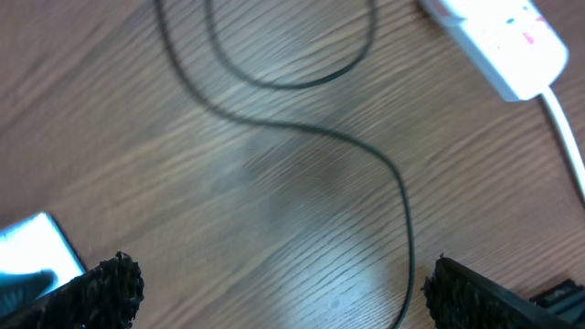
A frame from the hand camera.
Q1. If the arm picks up objects in order from the right of the image to the left, which does it grab first, the white adapter at (500,30) or the phone at (37,250)?
A1. The white adapter.

Q2. To put a marker next to the white adapter at (500,30) on the side farthest from the phone at (37,250), should it go on the right or left of the white adapter at (500,30) in the photo?
A2. Right.

